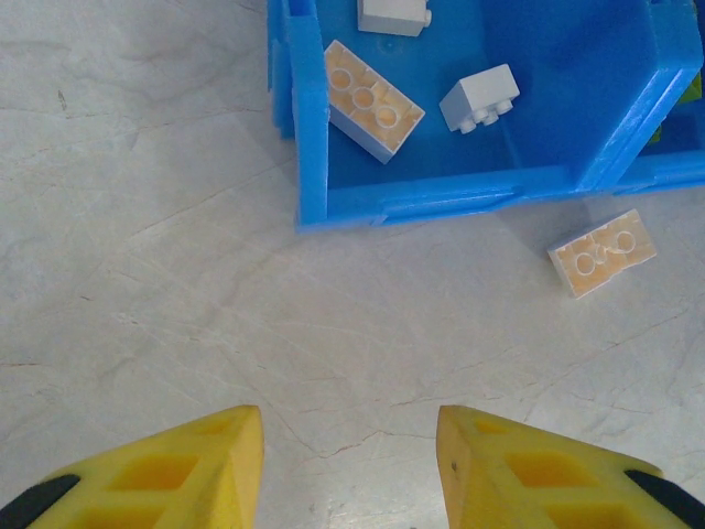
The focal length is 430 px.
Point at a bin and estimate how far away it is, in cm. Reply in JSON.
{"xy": [441, 204], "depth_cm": 21.7}
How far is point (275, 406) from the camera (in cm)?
23.9
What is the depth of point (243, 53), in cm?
25.2
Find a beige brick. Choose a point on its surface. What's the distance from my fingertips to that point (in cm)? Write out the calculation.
Where the fingertips would meet: at (349, 429), depth ≈ 9.3 cm
Beige brick: at (603, 252), depth ≈ 25.9 cm
Forward = object depth - fingertip depth = 25.9 - 9.3 = 16.6 cm
Right of the fingertips ≈ 15.5 cm
Down from the fingertips ≈ -4.3 cm
Straight-line distance = sqrt(forward^2 + right^2 + down^2) = sqrt(16.6^2 + 15.5^2 + (-4.3)^2) = 23.1 cm
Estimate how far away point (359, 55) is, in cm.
26.2
